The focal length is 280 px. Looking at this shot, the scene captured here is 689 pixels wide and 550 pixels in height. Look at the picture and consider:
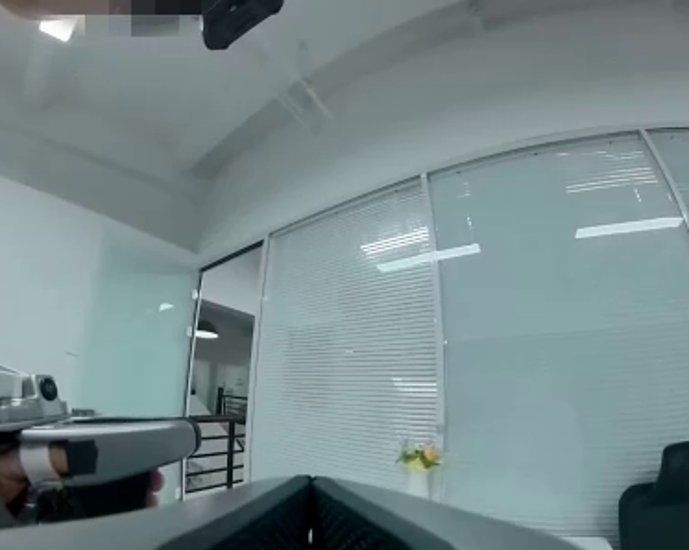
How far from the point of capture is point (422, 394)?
104.5 centimetres

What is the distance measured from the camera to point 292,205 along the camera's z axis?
191.8 cm

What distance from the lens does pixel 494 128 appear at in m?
1.331

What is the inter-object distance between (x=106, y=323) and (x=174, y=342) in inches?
22.84

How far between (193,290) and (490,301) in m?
2.301

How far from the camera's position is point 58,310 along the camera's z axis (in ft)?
4.472

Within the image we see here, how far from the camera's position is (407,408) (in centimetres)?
104.9

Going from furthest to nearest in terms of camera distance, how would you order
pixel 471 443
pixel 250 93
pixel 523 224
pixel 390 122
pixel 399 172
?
pixel 250 93, pixel 390 122, pixel 399 172, pixel 523 224, pixel 471 443

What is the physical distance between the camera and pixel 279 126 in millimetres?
2444

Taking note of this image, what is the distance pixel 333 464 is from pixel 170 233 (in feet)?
7.590

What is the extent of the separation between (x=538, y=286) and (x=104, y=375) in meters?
2.613

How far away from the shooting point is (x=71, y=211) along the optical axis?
1602 millimetres

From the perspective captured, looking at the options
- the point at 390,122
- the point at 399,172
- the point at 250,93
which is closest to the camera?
the point at 399,172

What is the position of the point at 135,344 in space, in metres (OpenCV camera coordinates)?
(-1.616, 0.471, 1.765)

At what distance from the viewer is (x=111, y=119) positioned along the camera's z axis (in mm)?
1972

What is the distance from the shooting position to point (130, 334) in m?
1.752

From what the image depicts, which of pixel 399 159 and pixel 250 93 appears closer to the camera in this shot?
pixel 399 159

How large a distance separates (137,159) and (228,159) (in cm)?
88.5

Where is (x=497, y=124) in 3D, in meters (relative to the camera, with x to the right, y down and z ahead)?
(0.773, -0.784, 1.327)

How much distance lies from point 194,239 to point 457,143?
2259 mm

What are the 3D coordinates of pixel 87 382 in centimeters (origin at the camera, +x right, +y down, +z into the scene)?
(-181.2, 67.2, 138.4)

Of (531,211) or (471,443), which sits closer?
(471,443)

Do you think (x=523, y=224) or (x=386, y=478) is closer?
(x=386, y=478)
